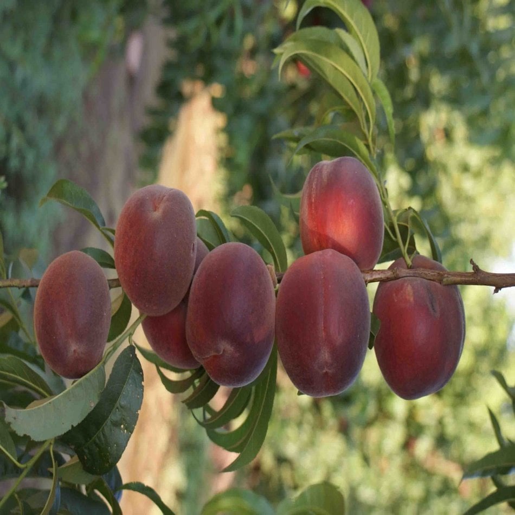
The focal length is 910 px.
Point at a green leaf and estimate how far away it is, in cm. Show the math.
Position in the image: (110, 417)
Endpoints: (86, 471), (135, 351)
Span in the image = √((135 − 86)² + (471 − 351)²) = 130 px
Real span ≈ 7.5 cm
Depth = focal length × real span ÷ span in the image = 910 × 7.5 ÷ 130 = 52.5 cm
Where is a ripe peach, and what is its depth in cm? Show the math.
Position in the image: (323, 322)
Endpoints: (321, 396), (325, 250)
Span in the image = √((325 − 321)² + (396 − 250)²) = 146 px
Real span ≈ 8.4 cm
Depth = focal length × real span ÷ span in the image = 910 × 8.4 ÷ 146 = 52.4 cm
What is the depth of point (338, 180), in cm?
55.7
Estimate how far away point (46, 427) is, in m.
0.492
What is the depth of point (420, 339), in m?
0.544
